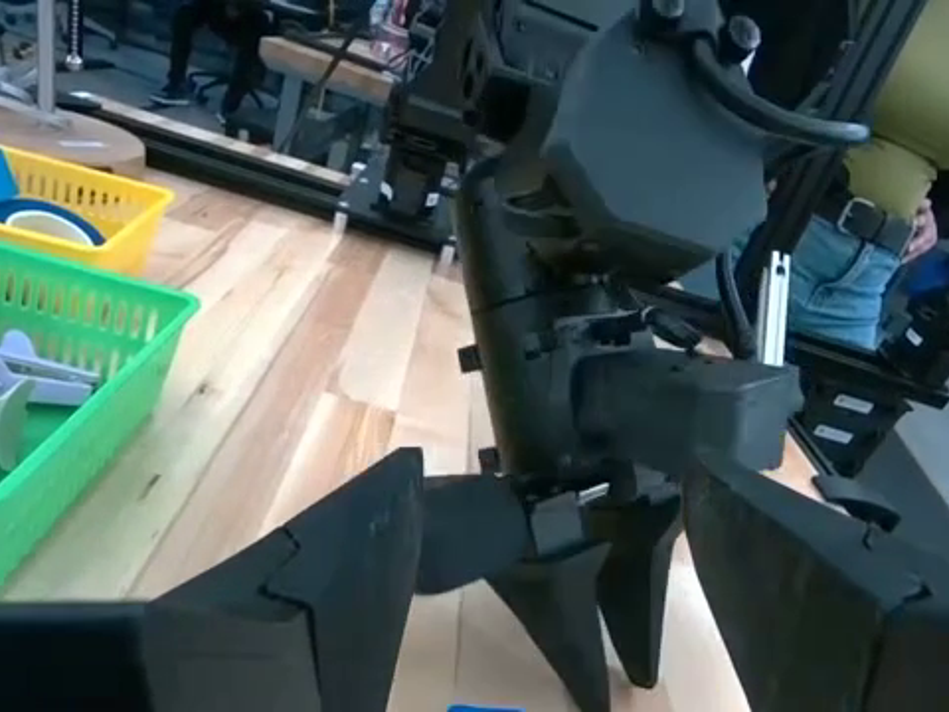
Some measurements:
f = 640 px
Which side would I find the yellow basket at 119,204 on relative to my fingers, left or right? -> left
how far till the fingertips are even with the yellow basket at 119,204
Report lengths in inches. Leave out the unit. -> 12
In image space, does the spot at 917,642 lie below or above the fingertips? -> below
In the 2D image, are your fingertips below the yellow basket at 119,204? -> yes
